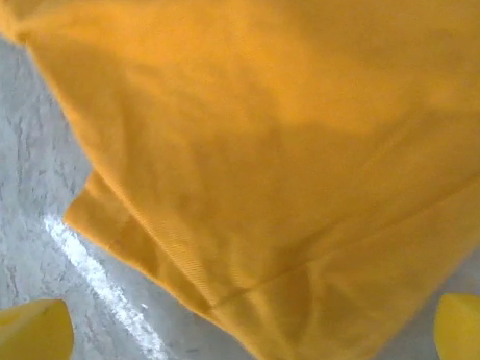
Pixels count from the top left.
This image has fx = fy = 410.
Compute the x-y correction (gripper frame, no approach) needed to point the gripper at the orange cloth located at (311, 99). Right by 19mm and up by 36mm
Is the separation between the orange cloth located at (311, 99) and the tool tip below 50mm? No
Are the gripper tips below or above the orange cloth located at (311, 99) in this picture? Below
